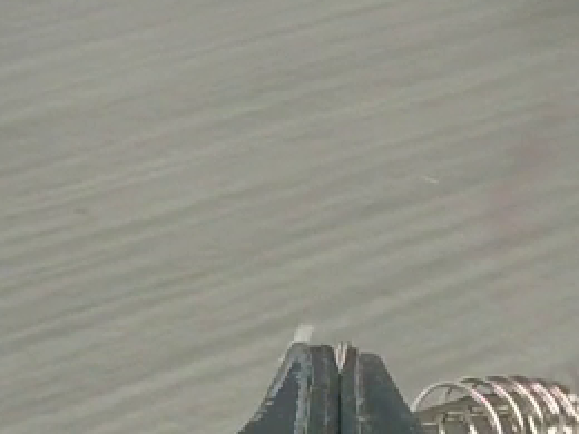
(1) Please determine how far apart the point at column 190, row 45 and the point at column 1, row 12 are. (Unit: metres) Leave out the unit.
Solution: 0.110
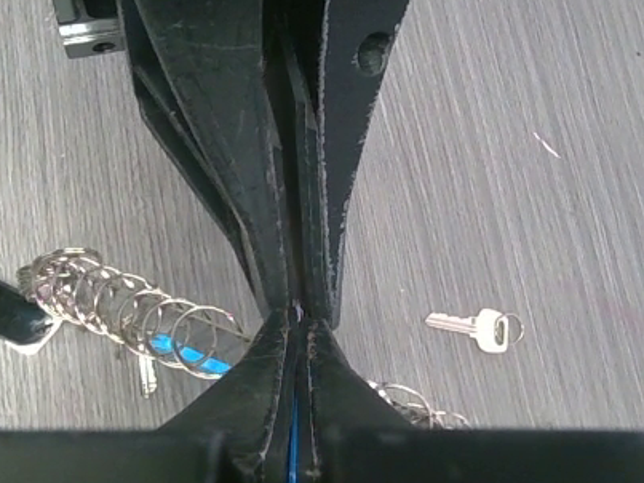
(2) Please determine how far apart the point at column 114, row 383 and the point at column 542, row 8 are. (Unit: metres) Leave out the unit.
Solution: 0.362
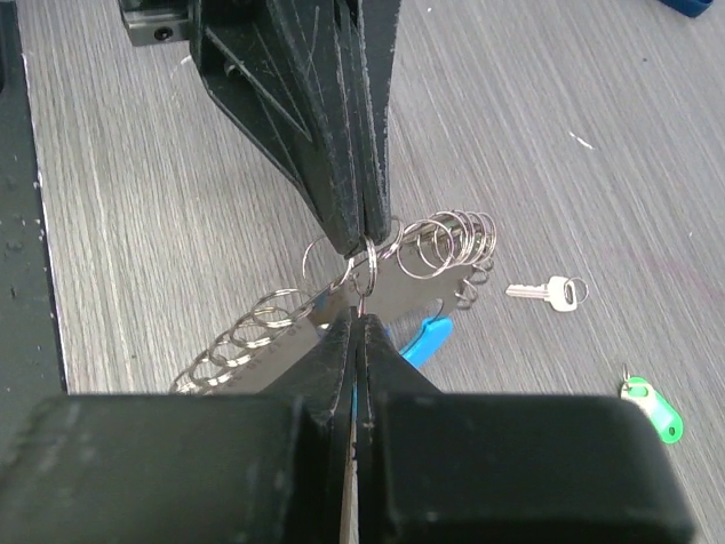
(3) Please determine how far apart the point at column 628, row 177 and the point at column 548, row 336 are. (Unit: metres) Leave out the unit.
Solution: 0.154
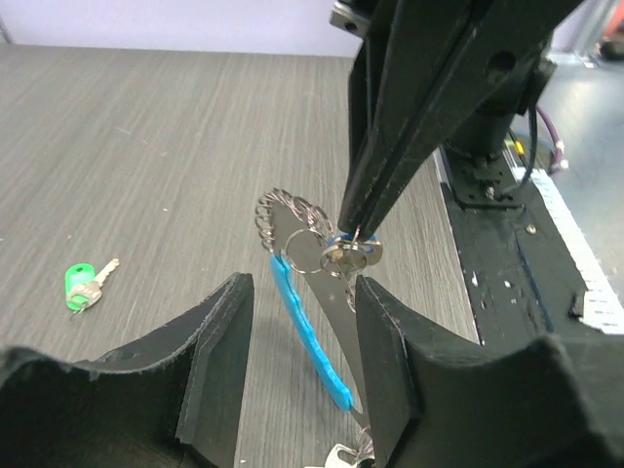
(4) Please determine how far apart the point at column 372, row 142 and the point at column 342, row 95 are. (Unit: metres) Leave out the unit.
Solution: 0.442
